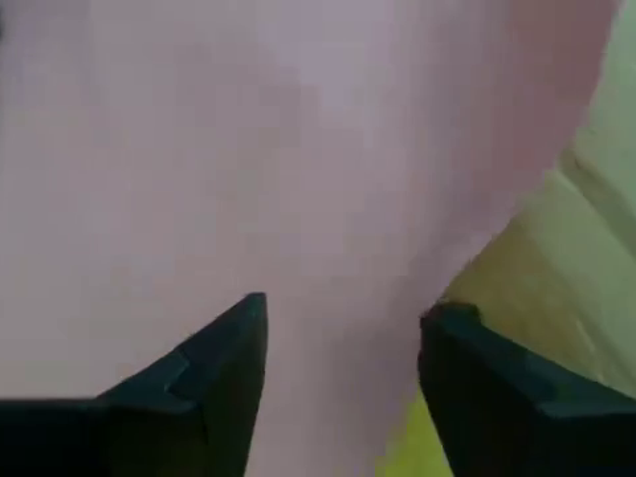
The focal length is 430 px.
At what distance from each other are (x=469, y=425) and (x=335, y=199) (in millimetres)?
63

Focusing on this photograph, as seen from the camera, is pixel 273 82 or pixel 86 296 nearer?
pixel 273 82

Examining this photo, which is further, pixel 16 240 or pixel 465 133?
pixel 16 240

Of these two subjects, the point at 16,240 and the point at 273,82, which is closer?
the point at 273,82

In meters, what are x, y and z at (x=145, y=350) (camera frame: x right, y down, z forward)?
(-0.063, 0.041, 0.154)

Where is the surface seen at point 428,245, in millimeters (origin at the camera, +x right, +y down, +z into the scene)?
(27, 2, 107)

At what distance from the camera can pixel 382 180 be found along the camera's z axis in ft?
0.363

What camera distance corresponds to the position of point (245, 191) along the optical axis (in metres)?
0.129

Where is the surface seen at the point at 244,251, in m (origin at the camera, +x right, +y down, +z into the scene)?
(-0.023, 0.004, 0.131)

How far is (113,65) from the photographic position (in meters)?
0.150

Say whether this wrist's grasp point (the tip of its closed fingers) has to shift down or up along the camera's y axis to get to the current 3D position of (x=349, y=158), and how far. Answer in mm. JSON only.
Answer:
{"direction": "up", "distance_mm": 40}

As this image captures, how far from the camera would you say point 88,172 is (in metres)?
0.160

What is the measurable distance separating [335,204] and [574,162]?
55 mm

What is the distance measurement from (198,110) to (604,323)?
0.123 metres

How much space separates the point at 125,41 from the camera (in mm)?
147

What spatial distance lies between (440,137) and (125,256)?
11.5cm

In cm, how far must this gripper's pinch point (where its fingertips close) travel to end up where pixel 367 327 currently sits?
1.1

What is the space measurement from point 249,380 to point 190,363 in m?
0.019

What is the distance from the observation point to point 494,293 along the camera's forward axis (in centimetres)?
10.1

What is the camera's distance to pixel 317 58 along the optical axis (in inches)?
4.56

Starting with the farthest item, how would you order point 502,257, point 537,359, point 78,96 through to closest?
point 78,96, point 502,257, point 537,359

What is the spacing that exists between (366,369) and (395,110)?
6.8 cm

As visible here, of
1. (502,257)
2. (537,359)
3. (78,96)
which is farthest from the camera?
(78,96)

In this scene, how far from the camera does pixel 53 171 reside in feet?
0.554

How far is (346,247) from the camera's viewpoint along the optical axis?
0.116 metres

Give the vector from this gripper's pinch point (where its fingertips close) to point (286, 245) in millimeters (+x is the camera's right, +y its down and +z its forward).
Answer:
(-15, -17, 15)

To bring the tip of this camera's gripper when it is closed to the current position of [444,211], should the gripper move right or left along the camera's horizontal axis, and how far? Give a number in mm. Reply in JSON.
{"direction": "right", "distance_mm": 24}
